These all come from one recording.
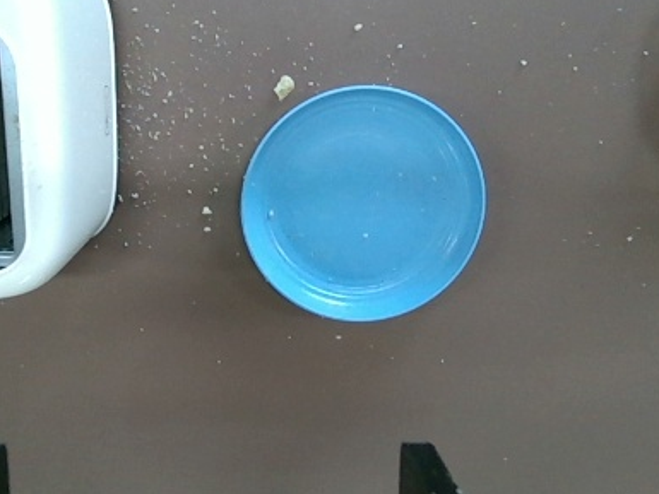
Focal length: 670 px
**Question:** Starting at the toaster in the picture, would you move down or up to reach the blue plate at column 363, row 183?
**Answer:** down

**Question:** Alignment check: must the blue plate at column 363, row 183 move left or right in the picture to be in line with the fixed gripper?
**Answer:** left

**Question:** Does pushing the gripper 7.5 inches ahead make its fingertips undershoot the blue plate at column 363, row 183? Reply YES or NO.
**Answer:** YES

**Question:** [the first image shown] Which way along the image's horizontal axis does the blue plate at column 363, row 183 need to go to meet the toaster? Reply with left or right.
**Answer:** left

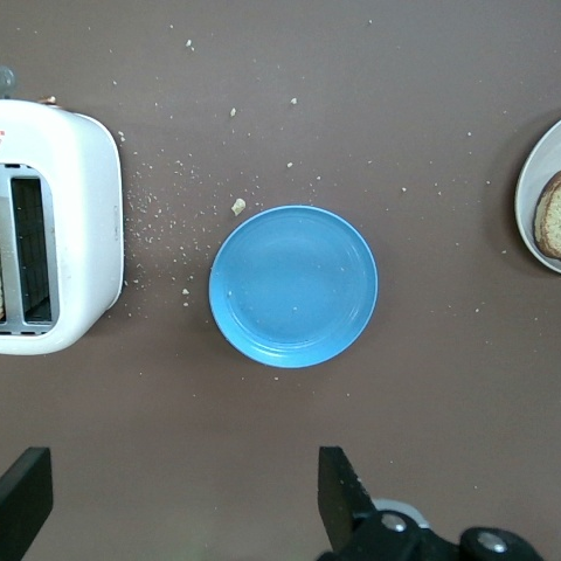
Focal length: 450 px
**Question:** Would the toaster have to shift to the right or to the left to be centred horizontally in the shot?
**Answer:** right

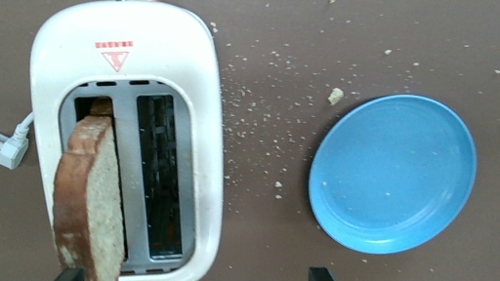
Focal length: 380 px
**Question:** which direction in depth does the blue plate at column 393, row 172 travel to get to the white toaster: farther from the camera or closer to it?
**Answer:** closer

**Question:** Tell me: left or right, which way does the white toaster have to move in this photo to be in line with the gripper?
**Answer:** right

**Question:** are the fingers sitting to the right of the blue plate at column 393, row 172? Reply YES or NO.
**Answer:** NO

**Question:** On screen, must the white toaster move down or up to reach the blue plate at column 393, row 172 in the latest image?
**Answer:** down

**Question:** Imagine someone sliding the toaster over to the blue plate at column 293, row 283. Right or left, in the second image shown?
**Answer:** right

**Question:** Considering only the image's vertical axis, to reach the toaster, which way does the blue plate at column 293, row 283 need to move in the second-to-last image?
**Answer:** up

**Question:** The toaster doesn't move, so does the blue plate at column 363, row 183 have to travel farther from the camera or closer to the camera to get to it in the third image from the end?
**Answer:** closer

